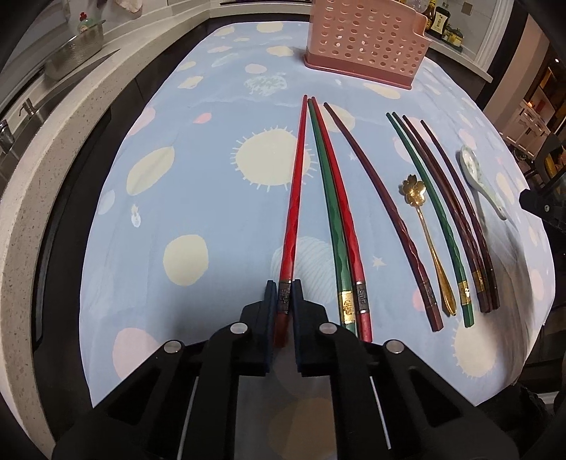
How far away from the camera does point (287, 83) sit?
22.0 cm

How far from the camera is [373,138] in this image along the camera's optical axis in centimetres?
18.8

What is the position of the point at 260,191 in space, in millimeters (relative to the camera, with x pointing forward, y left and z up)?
(153, 16, 27)

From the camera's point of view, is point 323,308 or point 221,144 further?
point 221,144

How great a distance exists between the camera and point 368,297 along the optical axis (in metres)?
0.126

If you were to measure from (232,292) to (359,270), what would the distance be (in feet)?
0.261

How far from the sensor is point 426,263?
0.138 metres

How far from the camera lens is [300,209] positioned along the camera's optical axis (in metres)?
0.149

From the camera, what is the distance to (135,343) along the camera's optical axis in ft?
0.338

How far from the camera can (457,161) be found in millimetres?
192

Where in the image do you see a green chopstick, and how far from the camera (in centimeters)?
(329, 197), 15.5 centimeters

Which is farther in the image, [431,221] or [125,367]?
[431,221]

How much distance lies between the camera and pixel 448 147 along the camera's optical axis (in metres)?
0.200

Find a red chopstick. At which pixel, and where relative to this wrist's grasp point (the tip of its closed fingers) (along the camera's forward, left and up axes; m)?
(295, 197), offset (0.022, -0.009, 0.057)

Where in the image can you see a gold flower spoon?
(422, 226)

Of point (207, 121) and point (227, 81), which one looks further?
point (227, 81)

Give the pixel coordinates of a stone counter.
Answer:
(53, 149)

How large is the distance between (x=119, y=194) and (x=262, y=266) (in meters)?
0.141

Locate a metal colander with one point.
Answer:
(76,48)

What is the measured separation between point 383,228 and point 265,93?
18.5cm

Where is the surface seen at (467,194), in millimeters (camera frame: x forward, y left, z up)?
(171, -199, 38)

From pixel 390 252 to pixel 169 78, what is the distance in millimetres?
355
